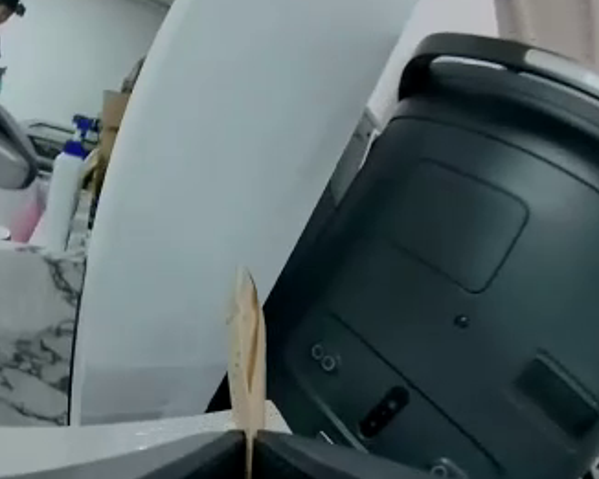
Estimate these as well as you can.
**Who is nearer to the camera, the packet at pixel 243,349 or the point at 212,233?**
The packet at pixel 243,349.

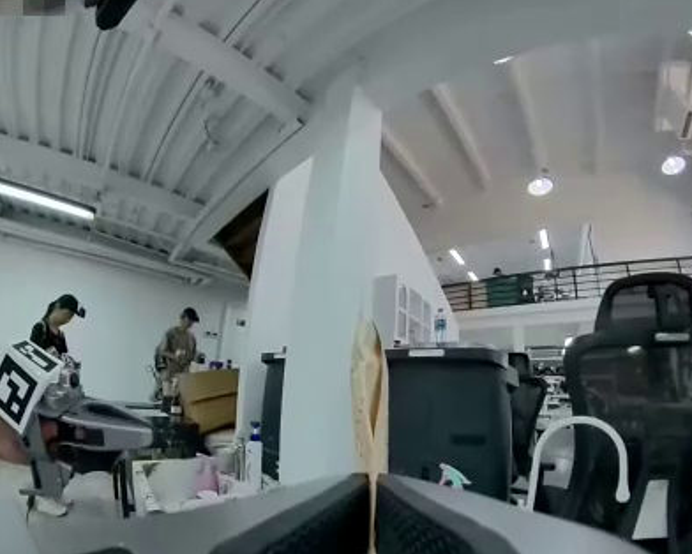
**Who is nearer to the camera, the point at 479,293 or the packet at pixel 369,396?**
The packet at pixel 369,396.

